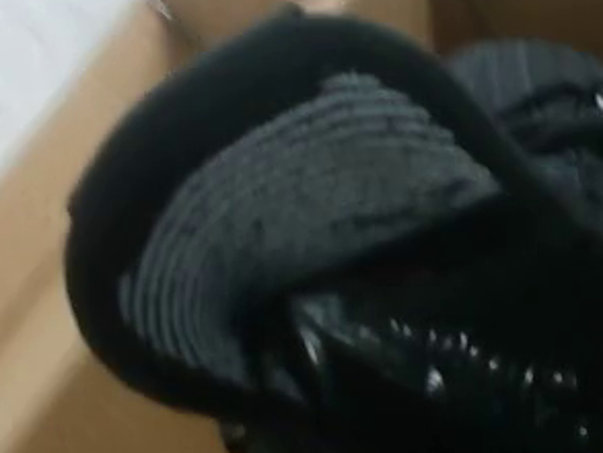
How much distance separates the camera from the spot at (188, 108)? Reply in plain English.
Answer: Along the camera's viewing axis, the spot at (188, 108) is 134 mm out.
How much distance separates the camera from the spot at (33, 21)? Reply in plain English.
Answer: Along the camera's viewing axis, the spot at (33, 21) is 533 mm out.
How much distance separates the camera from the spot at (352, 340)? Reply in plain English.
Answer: Along the camera's viewing axis, the spot at (352, 340) is 154 mm out.
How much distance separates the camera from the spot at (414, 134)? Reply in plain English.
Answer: Along the camera's viewing axis, the spot at (414, 134) is 145 mm out.
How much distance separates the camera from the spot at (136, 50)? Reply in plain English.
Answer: Along the camera's viewing axis, the spot at (136, 50) is 553 mm out.
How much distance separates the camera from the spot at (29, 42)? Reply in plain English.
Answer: Along the camera's viewing axis, the spot at (29, 42) is 534 mm out.
